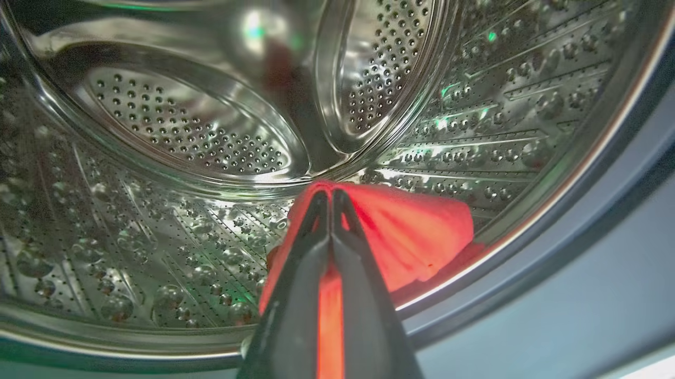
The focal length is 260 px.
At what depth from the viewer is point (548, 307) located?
0.525ft

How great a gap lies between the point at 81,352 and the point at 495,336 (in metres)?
0.243

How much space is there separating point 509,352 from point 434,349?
0.164 feet

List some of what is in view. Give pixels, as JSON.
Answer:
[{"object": "red garment", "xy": [422, 237]}]

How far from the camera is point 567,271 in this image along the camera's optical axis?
15.8cm

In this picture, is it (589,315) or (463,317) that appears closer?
(589,315)

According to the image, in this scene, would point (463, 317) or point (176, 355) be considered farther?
point (463, 317)

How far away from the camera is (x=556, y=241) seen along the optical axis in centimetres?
17.0

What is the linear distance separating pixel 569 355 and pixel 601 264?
5.7 centimetres

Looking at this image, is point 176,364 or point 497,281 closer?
point 176,364

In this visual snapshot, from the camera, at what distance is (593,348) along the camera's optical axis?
0.136m

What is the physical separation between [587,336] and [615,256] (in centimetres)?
4.9

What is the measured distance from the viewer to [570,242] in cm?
16.2

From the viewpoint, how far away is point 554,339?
152 mm

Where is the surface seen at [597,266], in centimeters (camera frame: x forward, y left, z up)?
(14.6, -15.5, -5.0)

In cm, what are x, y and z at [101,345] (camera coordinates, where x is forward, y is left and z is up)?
(13.0, 12.3, -8.6)

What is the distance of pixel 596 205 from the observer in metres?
0.154

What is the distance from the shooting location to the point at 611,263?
0.140 m
